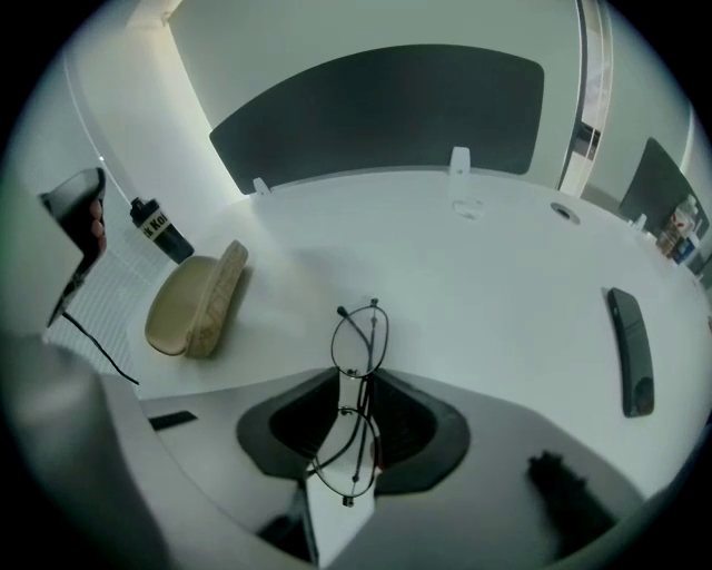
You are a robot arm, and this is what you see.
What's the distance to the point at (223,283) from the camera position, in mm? about 162 millimeters
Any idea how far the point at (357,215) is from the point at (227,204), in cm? about 73.4 centimeters
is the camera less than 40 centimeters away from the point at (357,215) yes
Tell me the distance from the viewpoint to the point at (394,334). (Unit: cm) about 13.3 centimeters
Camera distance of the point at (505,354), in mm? about 102 millimeters
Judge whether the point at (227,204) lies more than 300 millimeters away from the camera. yes
